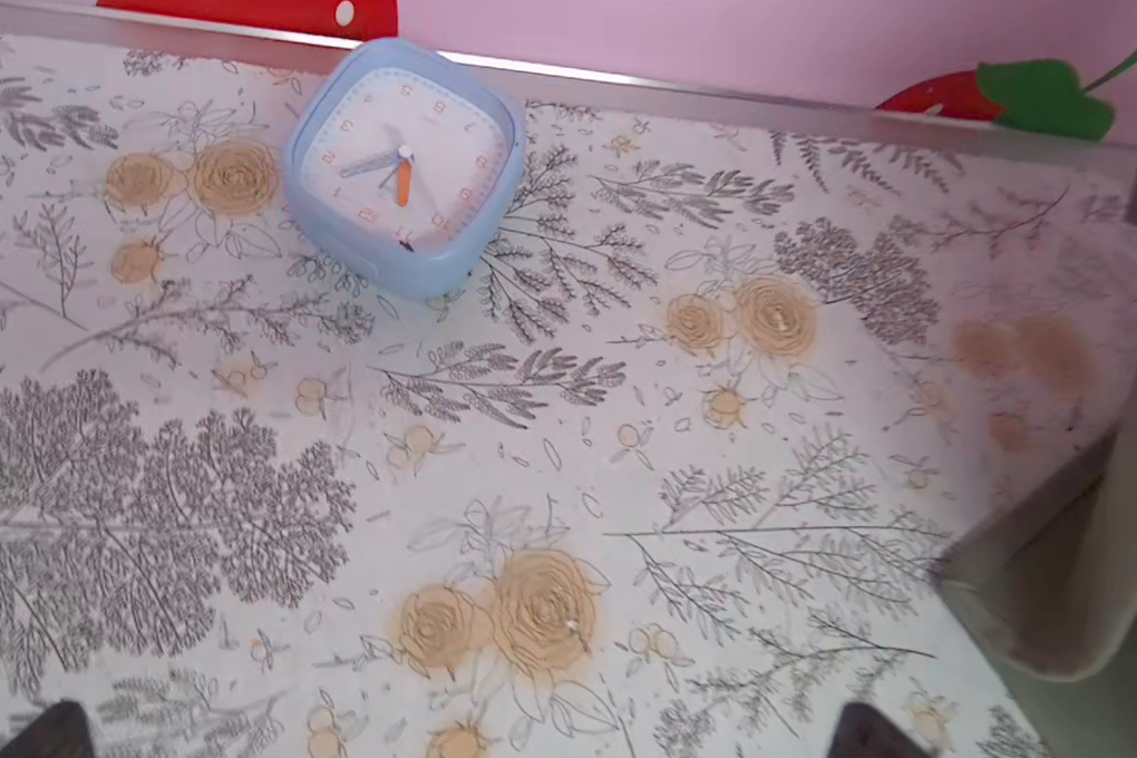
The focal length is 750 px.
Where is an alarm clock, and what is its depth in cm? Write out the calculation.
Position in the image: (404, 163)
Opposite edges: (343, 263), (464, 69)
Apparent span = √((464 − 343)² + (263 − 69)²) = 229 px
Actual span ≈ 9.7 cm
Distance from the camera = focal length × actual span ÷ apparent span = 750 × 9.7 ÷ 229 = 31.8 cm
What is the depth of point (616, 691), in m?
0.272
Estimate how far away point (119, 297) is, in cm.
31.0
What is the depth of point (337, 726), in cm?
25.6
